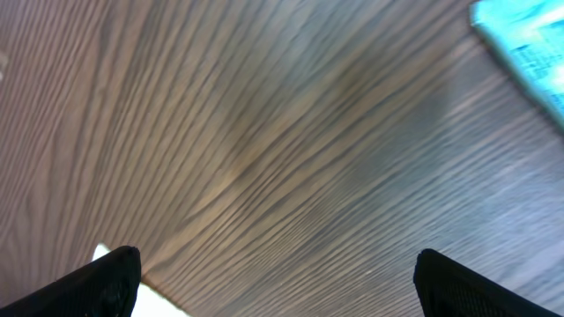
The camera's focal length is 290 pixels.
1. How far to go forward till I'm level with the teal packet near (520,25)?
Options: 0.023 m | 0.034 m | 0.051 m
0.051 m
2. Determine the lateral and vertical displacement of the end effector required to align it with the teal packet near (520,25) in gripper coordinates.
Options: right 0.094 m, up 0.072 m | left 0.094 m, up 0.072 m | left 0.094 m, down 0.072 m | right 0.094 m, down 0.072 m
right 0.094 m, up 0.072 m
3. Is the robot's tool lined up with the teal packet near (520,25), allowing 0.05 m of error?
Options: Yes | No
No
